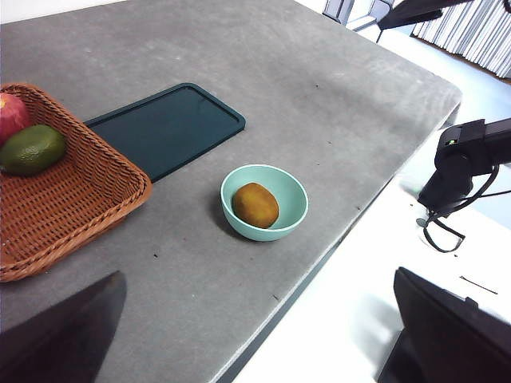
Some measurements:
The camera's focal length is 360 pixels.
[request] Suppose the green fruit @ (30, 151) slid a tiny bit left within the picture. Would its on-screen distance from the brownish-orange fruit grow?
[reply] yes
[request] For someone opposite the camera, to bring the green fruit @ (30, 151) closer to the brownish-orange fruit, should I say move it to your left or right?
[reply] left
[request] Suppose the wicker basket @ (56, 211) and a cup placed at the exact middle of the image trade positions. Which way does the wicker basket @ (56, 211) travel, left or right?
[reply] right
